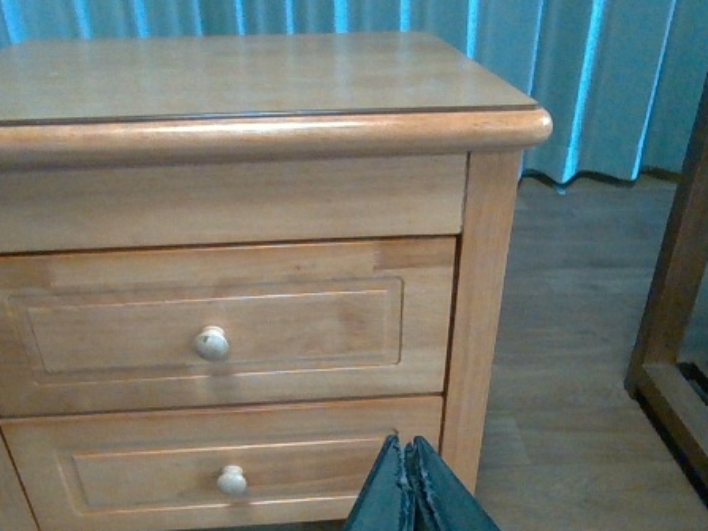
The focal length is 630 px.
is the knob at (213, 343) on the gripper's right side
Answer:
no
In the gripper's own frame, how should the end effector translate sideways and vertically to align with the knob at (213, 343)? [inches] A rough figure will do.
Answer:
left 4 inches and down 7 inches
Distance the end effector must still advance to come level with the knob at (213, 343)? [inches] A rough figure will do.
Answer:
12 inches
